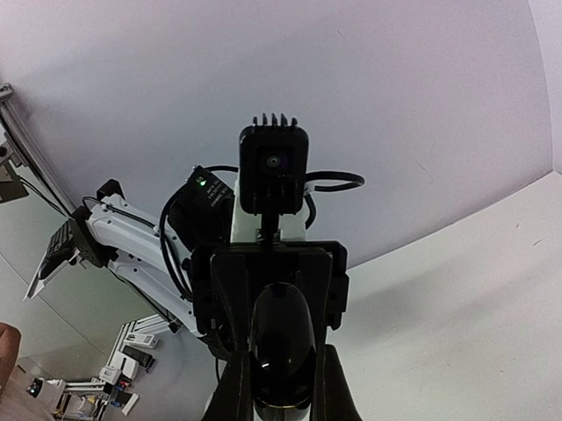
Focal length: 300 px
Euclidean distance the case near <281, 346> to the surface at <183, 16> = 19.9 inches
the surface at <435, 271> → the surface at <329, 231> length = 9.0 inches
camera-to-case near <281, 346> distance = 3.3 inches
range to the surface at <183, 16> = 16.0 inches
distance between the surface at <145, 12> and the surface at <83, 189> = 15.4 inches
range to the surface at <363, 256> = 25.4 inches
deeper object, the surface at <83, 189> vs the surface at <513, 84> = the surface at <83, 189>
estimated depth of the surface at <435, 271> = 20.2 inches
